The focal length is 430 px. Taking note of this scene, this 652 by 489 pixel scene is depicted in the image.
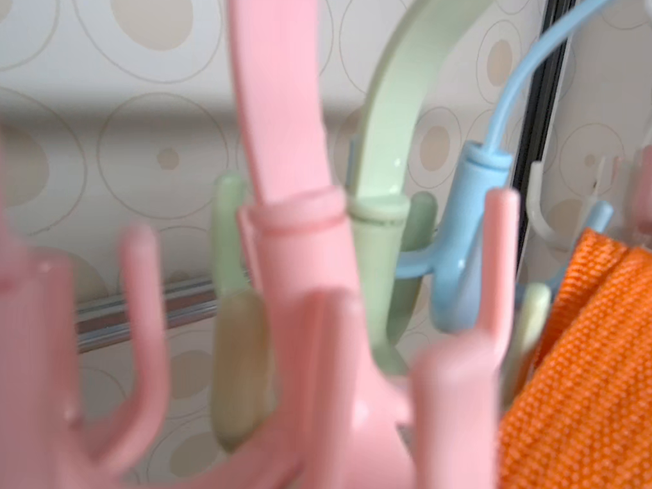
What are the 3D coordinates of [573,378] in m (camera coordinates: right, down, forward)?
(0.047, 0.024, 0.073)

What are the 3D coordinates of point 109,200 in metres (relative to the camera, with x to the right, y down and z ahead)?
(-0.175, -0.033, 0.409)

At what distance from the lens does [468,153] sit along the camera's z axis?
0.293 feet

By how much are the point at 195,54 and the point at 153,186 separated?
4.46 inches

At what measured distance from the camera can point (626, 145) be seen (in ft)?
1.836

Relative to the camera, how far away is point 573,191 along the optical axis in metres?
0.641

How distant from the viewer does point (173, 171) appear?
1.399 ft

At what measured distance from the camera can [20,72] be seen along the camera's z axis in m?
0.353

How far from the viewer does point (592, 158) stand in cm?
60.7

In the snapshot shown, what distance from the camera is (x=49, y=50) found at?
356 millimetres

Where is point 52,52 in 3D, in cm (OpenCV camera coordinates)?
(-18.8, -12.7, 35.8)

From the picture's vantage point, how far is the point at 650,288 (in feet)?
0.263

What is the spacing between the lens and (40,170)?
0.379 meters

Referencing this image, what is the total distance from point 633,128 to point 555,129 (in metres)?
0.125

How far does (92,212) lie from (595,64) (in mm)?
659

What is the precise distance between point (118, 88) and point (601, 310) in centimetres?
39.3

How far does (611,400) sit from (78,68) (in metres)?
0.405

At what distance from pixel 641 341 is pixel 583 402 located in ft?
0.060
